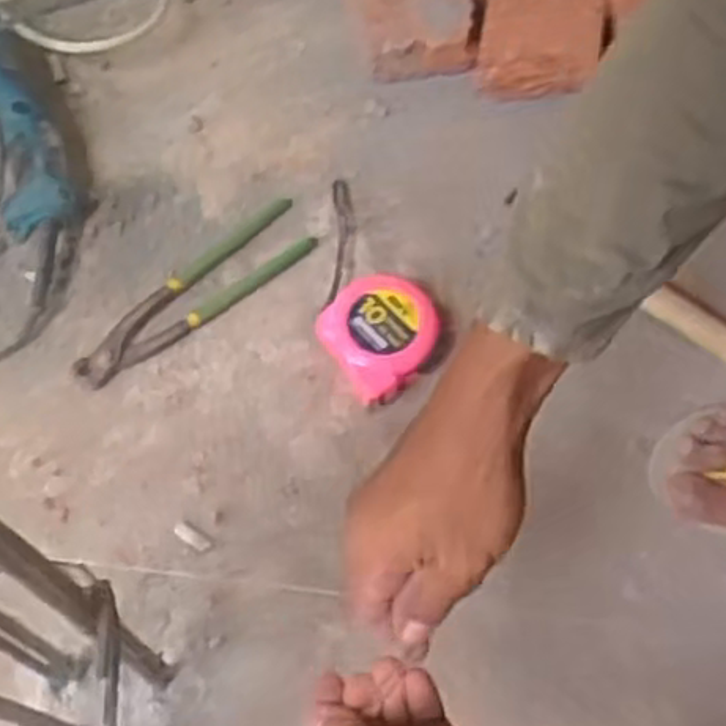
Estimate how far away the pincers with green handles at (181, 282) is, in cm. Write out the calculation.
Edge pixels: (85, 383), (279, 199)
True size ≈ 21.4 cm
Size in pixels = sqrt((279 - 85)^2 + (383 - 199)^2) = 267 px
Focal length ≈ 1060 px
Distance from the camera = focal length * true size / size in pixels = 1060 * 21.4 / 267 = 85.0 cm
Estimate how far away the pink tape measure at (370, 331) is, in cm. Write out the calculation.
Edge pixels: (341, 372), (425, 288)
True size ≈ 9.2 cm
Size in pixels = sqrt((425 - 341)^2 + (372 - 288)^2) = 119 px
Distance from the camera = focal length * true size / size in pixels = 1060 * 9.2 / 119 = 81.9 cm
